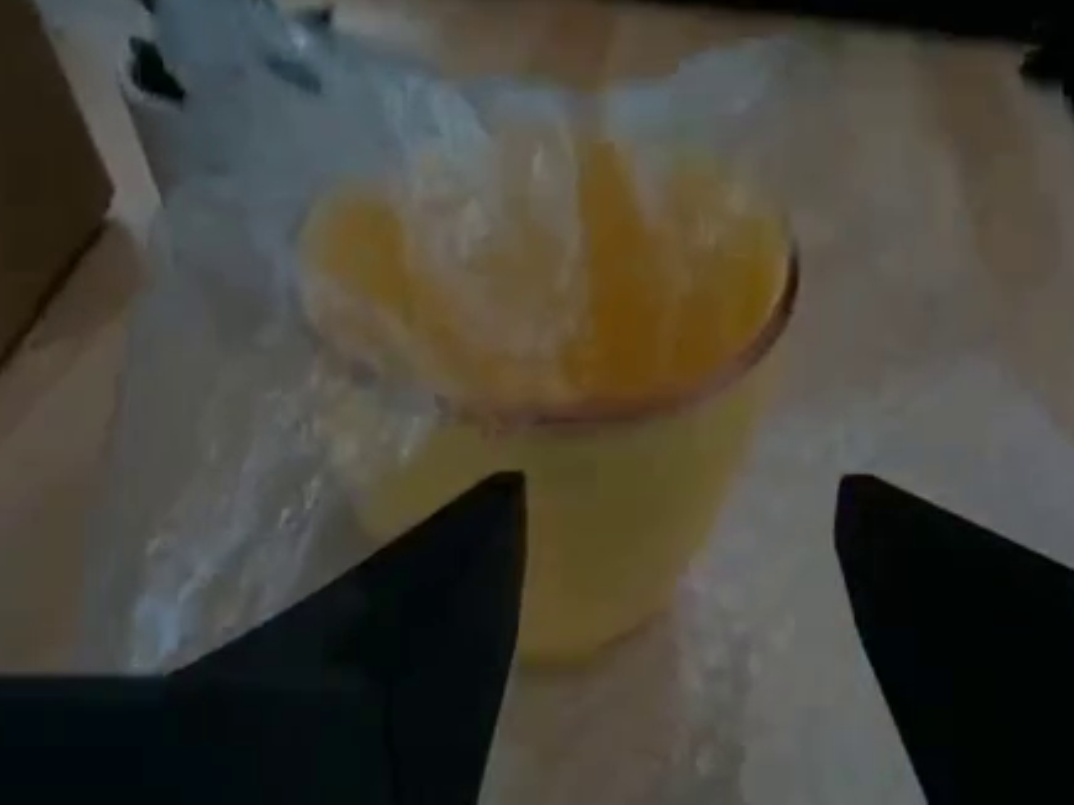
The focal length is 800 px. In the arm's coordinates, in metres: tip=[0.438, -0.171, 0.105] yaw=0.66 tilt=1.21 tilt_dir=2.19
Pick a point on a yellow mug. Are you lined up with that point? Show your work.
Yellow mug: at (561, 423)
Spot straight below the gripper: (601, 794)
Offset right in the picture ≈ -0.017 m
Offset up in the picture ≈ 0.008 m
Picture right, in the arm's axes = (cos(yaw), sin(yaw)) = (cos(0.66), sin(0.66)) = (0.790, 0.613)
Picture up, in the arm's axes = (-sin(yaw), cos(yaw)) = (-0.613, 0.790)
Move = offset right × picture right + offset up × picture up = -0.017 × (0.790, 0.613) + 0.008 × (-0.613, 0.790) = (-0.018, -0.004) m
New position = tip + move = (0.438, -0.171) + (-0.018, -0.004) = (0.420, -0.175) m
Length of the move = √((-0.018)² + (-0.004)²) = 0.018 m
Lined up (within 0.02 m)? 0.018 < 0.02, so yes
